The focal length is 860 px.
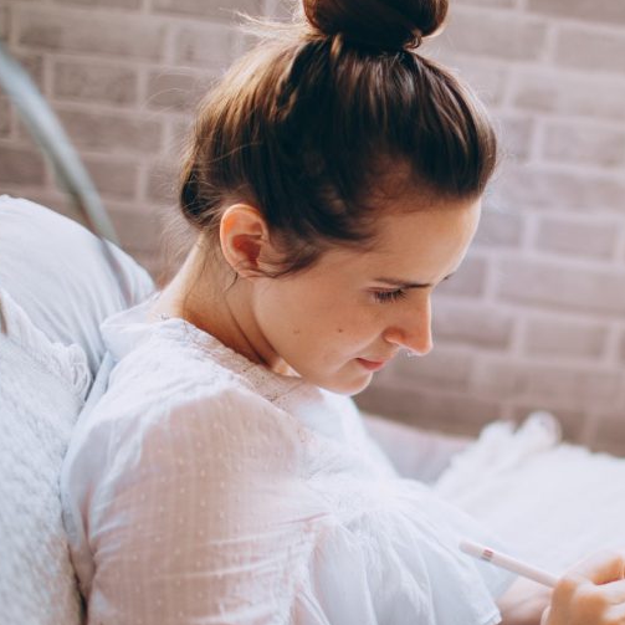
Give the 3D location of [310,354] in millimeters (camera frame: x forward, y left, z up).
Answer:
(838, 2, -41)

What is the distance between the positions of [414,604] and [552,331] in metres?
1.09

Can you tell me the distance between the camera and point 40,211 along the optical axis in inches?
42.0

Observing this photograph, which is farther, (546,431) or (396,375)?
(396,375)

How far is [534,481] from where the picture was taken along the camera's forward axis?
1295 millimetres

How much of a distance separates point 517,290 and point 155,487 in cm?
123

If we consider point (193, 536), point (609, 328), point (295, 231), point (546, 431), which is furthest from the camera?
point (609, 328)

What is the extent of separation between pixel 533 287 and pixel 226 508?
120 cm

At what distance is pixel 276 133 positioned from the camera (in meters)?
0.75

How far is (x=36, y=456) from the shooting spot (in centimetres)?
71

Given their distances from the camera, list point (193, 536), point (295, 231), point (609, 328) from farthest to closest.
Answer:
point (609, 328) → point (295, 231) → point (193, 536)

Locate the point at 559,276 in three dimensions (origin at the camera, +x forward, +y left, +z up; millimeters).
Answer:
(1723, -499, 73)

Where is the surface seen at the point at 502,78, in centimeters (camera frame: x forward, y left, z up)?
(163, -36, 44)

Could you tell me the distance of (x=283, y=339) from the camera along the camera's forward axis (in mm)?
838

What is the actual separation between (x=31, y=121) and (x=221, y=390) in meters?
0.26

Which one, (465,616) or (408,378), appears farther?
(408,378)

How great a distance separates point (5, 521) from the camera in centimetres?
63

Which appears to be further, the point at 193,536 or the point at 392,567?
the point at 392,567

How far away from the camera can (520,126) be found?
1.64 metres

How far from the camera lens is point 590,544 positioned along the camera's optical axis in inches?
43.4

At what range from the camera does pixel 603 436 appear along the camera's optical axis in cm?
182

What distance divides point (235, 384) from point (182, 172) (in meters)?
0.29

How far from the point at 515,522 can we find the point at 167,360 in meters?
0.63
